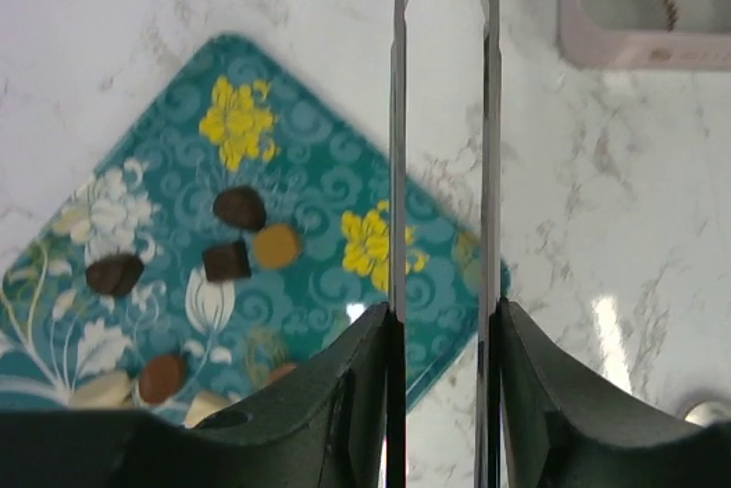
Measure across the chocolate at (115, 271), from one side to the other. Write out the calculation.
True size: about 2.8 cm
Edge pixels: (115, 255), (115, 296)
Size in the image = 296 - 255 = 41 px
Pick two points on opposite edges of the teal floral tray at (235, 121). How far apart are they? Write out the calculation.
True size: about 18.1 cm
Edge pixels: (82, 186), (283, 362)
Size in the image = sqrt((283 - 82)^2 + (362 - 186)^2) = 267 px
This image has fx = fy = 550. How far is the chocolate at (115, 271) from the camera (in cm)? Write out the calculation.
Depth = focal length * true size / size in the image = 550 * 2.8 / 41 = 37.6 cm
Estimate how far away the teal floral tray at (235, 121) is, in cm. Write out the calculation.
Depth = focal length * true size / size in the image = 550 * 18.1 / 267 = 37.3 cm
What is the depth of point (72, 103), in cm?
38.0
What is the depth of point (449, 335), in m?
0.37
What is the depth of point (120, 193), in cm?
37.4
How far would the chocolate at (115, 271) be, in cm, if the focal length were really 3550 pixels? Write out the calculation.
Depth = focal length * true size / size in the image = 3550 * 2.8 / 41 = 242.4 cm
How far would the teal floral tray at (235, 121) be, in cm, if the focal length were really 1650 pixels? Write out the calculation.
Depth = focal length * true size / size in the image = 1650 * 18.1 / 267 = 111.9 cm
